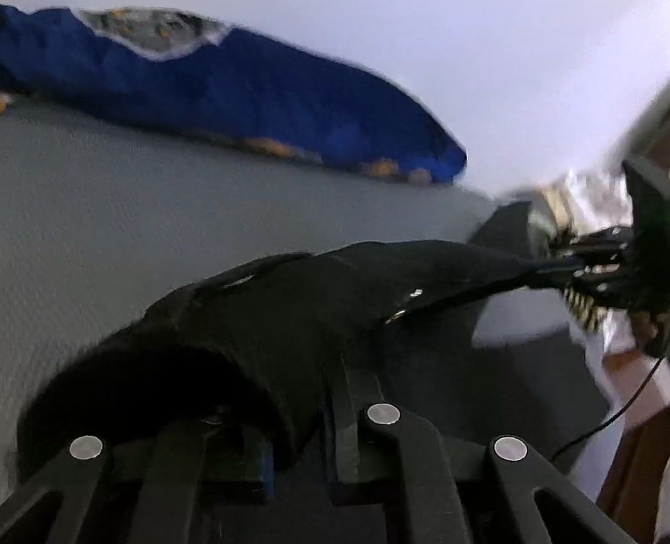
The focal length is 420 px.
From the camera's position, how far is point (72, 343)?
0.720ft

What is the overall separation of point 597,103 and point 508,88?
44.0cm

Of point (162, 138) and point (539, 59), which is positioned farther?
point (539, 59)

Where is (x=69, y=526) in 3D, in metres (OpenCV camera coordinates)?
(-0.042, 0.045, 0.049)

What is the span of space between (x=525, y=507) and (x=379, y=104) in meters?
0.483

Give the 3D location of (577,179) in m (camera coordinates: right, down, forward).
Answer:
(0.797, -0.274, 1.163)

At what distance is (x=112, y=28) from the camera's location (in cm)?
27.5

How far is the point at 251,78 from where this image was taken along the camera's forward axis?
1.132 feet

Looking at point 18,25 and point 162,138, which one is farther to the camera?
point 162,138

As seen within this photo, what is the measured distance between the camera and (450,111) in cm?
67.2

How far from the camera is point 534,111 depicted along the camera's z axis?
793 mm

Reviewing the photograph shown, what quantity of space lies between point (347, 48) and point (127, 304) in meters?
0.409

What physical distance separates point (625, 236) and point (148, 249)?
1.378 feet

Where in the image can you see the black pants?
[294,308]

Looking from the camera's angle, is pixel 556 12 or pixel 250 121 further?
pixel 556 12

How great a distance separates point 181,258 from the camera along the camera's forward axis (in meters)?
0.310

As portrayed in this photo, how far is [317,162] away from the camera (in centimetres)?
47.8

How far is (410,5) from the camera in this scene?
0.458 meters
